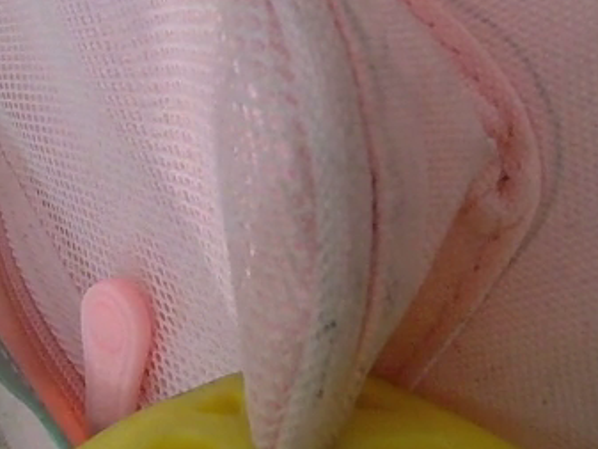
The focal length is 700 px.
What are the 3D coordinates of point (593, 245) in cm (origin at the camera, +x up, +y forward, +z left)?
(-0.2, 7.7, -3.3)

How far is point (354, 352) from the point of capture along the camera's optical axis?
70 millimetres

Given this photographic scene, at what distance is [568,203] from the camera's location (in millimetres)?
78

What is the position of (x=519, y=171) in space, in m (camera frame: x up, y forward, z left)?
(0.006, 0.079, -0.025)

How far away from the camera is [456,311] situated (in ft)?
0.28

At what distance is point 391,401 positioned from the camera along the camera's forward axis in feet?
0.27

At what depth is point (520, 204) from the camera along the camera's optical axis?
79 mm

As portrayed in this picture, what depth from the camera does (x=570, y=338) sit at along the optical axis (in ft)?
0.26

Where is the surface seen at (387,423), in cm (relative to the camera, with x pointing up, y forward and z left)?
(-2.1, 7.7, -1.0)

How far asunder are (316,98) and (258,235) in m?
0.01

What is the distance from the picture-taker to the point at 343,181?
0.07m

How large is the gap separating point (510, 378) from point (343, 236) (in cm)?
3.2

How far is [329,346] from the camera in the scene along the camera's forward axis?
0.07 metres

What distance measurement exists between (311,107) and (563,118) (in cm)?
3.0

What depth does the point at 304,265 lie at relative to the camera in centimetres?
6.6

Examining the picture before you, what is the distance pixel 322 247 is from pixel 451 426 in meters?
0.03
